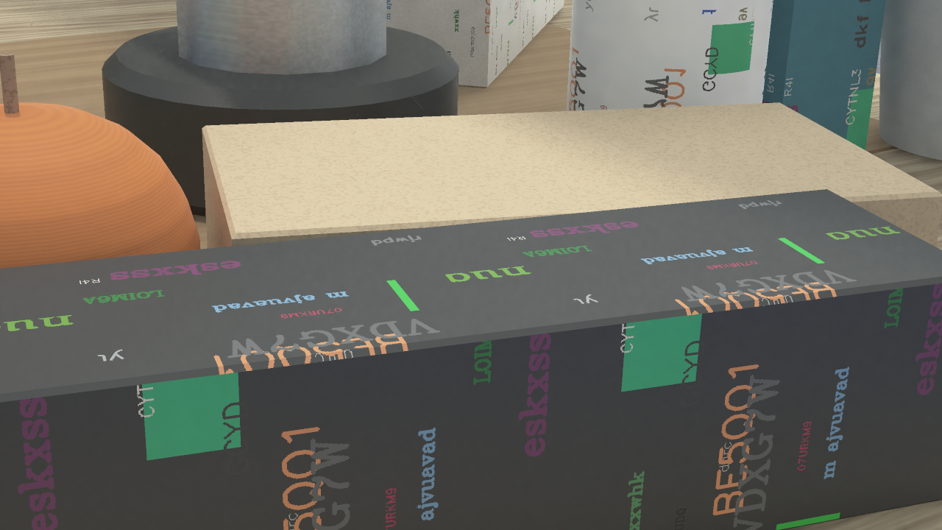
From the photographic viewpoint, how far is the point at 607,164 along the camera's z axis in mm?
279

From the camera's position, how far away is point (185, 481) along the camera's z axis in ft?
0.603

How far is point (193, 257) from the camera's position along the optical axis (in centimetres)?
21.7

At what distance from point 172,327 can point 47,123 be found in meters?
0.063

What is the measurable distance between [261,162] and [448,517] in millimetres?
100

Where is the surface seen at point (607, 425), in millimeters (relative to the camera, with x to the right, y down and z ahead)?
(20, 24, 205)

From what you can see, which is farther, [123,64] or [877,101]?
[877,101]

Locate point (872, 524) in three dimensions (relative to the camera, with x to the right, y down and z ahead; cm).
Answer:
(6.7, 4.3, 22.8)

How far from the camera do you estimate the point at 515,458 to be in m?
0.201

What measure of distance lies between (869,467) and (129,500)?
0.120 metres

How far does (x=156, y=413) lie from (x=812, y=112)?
27.9 cm

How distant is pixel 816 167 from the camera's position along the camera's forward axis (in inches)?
11.06

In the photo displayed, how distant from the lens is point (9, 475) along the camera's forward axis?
0.573ft

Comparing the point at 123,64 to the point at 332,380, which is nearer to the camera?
the point at 332,380

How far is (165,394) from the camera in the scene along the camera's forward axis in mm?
178

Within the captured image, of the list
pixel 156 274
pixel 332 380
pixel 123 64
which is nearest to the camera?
pixel 332 380

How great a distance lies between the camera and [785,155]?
288mm

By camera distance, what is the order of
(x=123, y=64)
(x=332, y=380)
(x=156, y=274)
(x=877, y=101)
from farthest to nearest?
(x=877, y=101)
(x=123, y=64)
(x=156, y=274)
(x=332, y=380)

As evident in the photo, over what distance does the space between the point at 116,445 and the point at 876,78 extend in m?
0.419

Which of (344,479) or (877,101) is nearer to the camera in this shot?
(344,479)

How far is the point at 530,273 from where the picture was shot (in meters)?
0.214

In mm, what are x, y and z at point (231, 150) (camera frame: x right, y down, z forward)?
(-49, -23, 280)

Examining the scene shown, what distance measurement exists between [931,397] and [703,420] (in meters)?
0.043
